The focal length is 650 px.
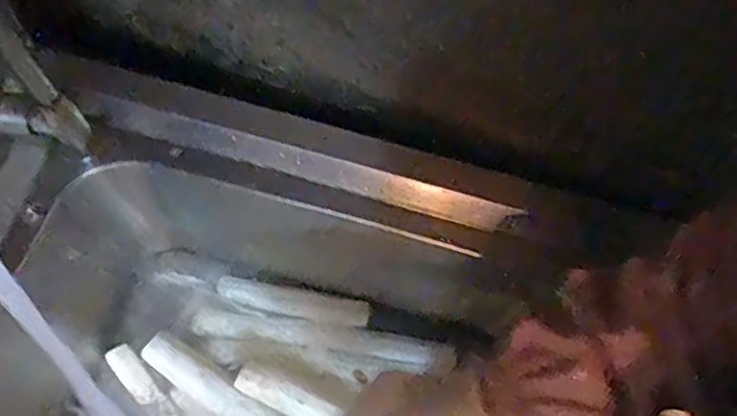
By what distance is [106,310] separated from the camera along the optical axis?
688 mm

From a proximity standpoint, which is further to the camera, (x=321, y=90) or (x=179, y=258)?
(x=179, y=258)

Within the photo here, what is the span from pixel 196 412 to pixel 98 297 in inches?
6.26

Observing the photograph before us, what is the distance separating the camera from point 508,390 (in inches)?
15.29

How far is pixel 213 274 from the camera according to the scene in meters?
0.721

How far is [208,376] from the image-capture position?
671 mm

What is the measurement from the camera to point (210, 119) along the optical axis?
55.0 centimetres

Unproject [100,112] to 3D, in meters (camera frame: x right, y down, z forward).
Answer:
(-0.226, -0.081, 0.549)

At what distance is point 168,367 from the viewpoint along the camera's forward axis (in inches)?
26.45

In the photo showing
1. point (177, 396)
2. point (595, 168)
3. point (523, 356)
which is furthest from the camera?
point (177, 396)

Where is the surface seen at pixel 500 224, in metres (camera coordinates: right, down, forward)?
(0.109, 0.014, 0.538)

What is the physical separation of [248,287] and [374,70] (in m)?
0.312

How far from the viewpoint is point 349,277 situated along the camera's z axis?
0.668m

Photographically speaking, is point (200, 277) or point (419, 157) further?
point (200, 277)

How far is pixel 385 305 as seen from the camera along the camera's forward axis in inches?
27.25

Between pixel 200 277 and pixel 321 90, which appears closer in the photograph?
pixel 321 90

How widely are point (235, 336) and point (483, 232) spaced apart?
1.021 ft

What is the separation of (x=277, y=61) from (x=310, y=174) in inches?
3.97

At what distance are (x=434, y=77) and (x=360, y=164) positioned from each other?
9.6cm

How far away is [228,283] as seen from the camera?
28.42 inches

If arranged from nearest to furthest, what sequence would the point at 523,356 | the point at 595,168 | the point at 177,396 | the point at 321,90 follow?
the point at 523,356, the point at 595,168, the point at 321,90, the point at 177,396

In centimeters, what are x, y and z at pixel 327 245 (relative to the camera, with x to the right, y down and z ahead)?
(-3.8, 3.6, 61.1)

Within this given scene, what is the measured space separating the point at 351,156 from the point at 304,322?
0.243 meters
